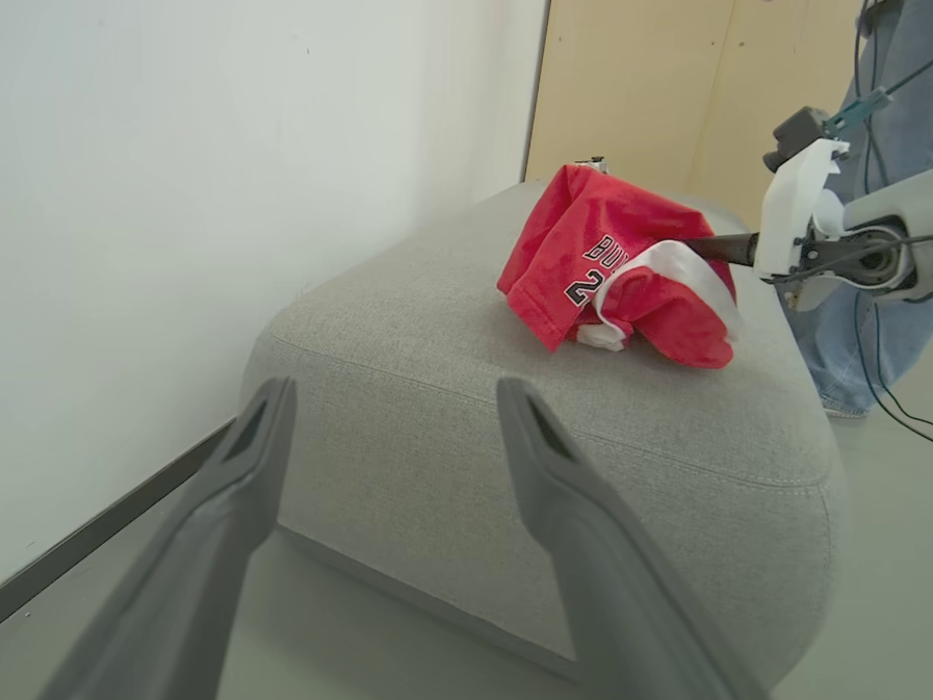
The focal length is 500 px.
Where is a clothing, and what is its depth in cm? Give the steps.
Position in the image: (602, 281)
Opposite edges: (604, 347), (664, 199)
Span in pixels = sqrt((664 - 604)^2 + (347 - 199)^2) = 160 px
Real span ≈ 13.1 cm
Distance from the camera = focal length * real span / span in pixels = 500 * 13.1 / 160 = 40.9 cm
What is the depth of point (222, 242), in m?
0.722
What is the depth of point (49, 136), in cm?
49.4
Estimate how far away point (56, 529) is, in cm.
59.8
